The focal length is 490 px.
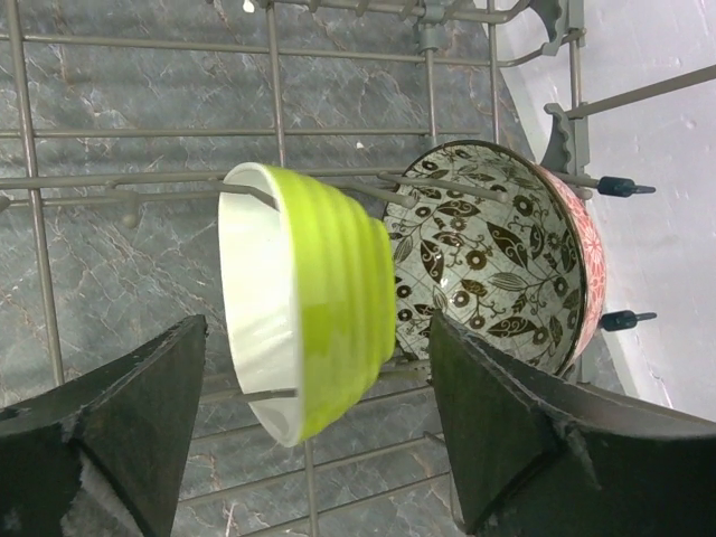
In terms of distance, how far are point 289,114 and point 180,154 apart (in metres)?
0.066

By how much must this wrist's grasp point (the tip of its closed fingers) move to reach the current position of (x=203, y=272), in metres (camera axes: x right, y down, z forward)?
(-0.070, -0.015, 0.105)

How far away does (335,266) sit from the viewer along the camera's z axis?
145 mm

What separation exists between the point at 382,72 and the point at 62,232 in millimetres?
203

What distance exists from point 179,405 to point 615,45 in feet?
1.076

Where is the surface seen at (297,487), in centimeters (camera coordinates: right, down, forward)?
(-3.6, 12.9, 28.1)

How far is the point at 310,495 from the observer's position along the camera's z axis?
0.283 meters

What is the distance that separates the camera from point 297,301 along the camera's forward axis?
13.3 cm

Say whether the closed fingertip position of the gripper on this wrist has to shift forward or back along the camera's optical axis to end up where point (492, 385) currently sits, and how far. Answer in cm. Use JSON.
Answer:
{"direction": "back", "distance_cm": 5.2}

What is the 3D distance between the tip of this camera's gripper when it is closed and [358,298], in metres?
0.016

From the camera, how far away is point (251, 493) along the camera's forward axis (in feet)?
0.882

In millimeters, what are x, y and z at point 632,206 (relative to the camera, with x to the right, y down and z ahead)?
(193, -44, 355)

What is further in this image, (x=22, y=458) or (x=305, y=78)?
(x=305, y=78)

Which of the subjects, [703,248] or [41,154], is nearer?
[41,154]

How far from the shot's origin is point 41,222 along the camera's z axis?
0.709ft

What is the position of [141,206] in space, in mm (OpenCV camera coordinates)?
(-111, -32, 240)

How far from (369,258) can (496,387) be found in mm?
74

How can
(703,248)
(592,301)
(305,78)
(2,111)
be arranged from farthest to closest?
(703,248), (305,78), (2,111), (592,301)

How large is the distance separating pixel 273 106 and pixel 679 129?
0.245 meters

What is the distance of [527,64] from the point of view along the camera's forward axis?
0.305 meters

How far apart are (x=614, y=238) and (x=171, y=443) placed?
1.184ft

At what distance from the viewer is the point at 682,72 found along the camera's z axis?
0.952 feet

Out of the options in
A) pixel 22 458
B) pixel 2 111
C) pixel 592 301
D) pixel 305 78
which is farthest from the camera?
pixel 305 78

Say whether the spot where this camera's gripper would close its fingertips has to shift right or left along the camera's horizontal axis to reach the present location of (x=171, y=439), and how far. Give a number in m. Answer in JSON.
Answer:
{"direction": "left", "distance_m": 0.031}

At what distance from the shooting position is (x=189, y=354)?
0.127 m

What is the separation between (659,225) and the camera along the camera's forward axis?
347mm
